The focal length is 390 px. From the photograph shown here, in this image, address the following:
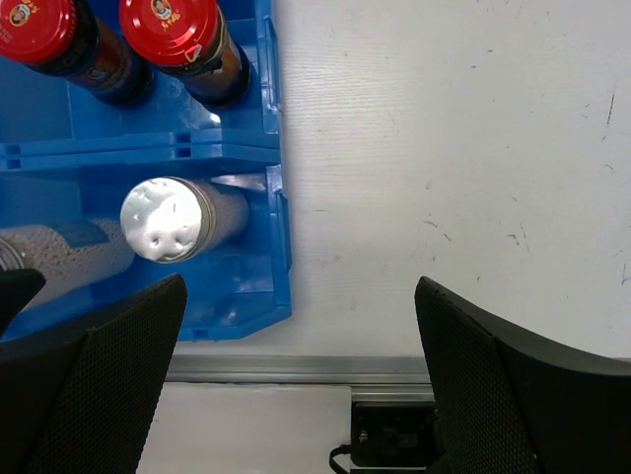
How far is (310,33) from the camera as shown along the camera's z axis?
385 mm

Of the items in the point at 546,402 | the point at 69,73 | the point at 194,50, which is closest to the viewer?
the point at 546,402

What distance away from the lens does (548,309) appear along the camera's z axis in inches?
15.84

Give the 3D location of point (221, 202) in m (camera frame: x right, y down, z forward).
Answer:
(-0.073, -0.031, 0.300)

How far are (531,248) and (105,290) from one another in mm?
455

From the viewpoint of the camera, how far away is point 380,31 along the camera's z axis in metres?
0.383

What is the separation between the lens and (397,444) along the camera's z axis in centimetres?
41.7

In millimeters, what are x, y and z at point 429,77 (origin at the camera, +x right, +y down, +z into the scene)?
(114, -166, 385)

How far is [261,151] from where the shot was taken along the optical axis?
32.2 cm

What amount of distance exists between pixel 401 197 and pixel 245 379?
0.259 meters

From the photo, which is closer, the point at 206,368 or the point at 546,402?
the point at 546,402

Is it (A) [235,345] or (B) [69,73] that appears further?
(A) [235,345]

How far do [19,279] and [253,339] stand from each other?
235 millimetres

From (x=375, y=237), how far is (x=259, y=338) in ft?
0.539

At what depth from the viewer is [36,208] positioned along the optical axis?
0.347 m

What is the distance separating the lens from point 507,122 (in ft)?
1.266

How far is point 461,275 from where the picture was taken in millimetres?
403
